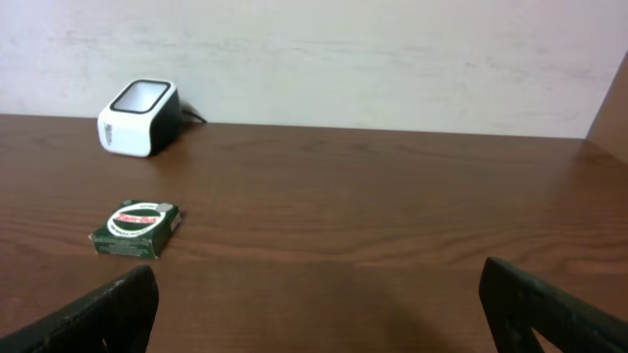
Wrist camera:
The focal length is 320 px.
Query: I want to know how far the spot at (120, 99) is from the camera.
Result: 49.5 centimetres, roughly.
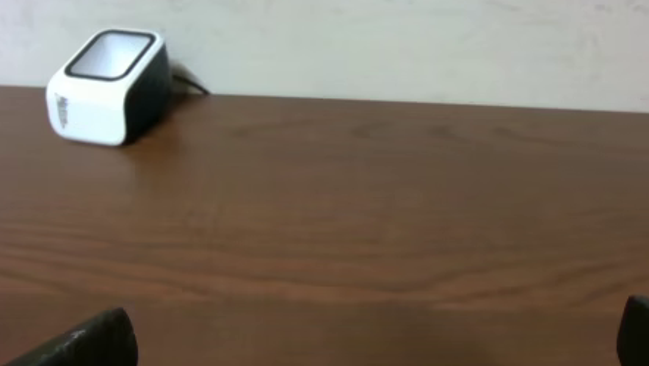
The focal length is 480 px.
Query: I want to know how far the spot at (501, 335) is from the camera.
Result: 29.8 centimetres, roughly.
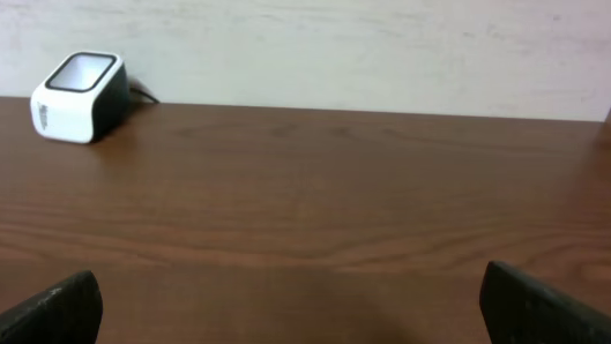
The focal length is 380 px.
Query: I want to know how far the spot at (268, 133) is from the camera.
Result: 53.6 centimetres, roughly.
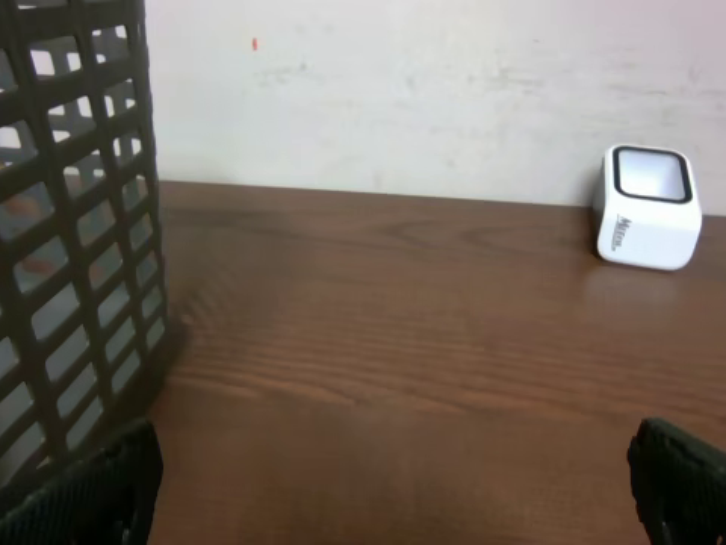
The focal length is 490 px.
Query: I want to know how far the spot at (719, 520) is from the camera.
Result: 6.6 centimetres, roughly.
